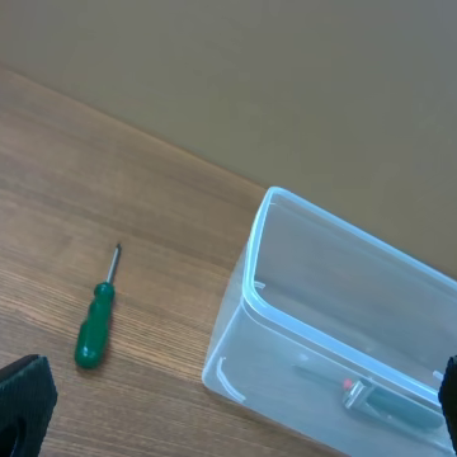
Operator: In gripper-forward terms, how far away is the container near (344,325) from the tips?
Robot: 27.8 cm.
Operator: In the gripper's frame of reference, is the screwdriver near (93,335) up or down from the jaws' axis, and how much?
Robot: 10.9 cm down.
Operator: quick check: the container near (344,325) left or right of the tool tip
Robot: Right.
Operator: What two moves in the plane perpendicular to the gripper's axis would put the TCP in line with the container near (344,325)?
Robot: 9.8 cm right and 21.2 cm down.
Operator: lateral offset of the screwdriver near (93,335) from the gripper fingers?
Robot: 10.4 cm left.
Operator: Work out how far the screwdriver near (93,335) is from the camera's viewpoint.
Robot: 27.0 cm.
